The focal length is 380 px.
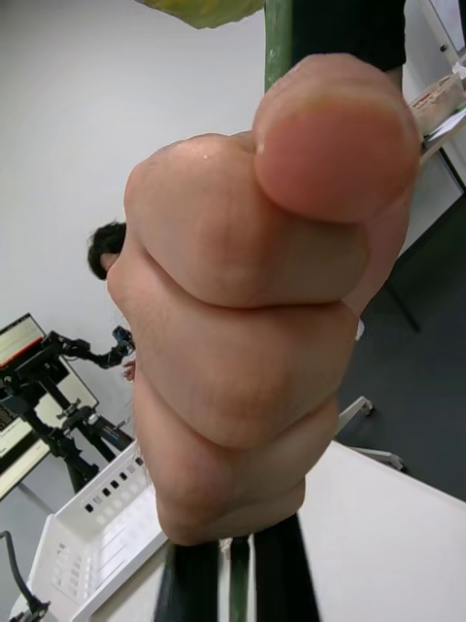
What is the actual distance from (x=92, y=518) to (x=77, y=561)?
0.097m

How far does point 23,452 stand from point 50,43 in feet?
7.181

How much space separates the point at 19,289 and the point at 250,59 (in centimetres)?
201.5

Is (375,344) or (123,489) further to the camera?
(375,344)

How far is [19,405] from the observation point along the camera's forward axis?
1.014m

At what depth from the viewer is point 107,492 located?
891 mm

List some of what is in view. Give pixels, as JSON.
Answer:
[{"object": "green flower stem", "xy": [278, 29]}]

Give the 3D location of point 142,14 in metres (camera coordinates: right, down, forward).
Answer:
(-0.510, -1.770, 2.239)

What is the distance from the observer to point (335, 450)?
2.014 feet

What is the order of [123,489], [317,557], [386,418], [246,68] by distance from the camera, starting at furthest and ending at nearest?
[246,68] > [386,418] > [123,489] > [317,557]

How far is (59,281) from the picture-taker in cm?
213.1

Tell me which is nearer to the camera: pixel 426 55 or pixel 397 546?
pixel 397 546

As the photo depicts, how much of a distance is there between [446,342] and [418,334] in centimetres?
20.0

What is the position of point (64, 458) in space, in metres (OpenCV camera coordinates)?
(-0.472, 0.421, 1.093)

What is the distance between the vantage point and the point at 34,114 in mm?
2078

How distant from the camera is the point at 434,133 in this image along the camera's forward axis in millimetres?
2068

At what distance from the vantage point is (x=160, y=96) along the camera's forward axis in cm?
228.2

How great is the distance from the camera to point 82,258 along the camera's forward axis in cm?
216.9
